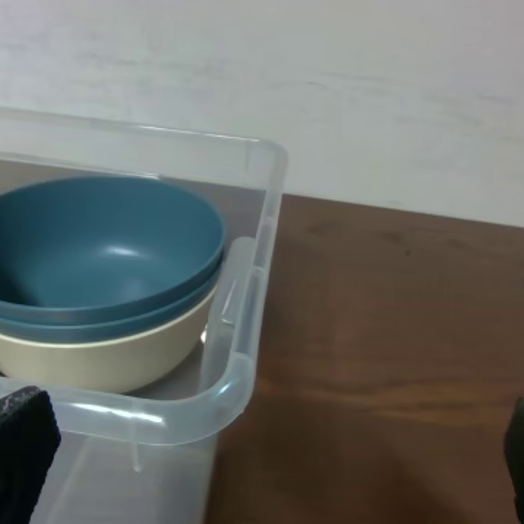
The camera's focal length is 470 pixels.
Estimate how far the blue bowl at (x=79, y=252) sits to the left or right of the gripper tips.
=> left by 14.8 centimeters
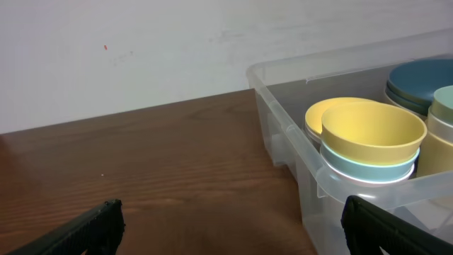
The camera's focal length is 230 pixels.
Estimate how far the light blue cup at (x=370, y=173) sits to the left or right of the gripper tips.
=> right by 11.3 centimeters
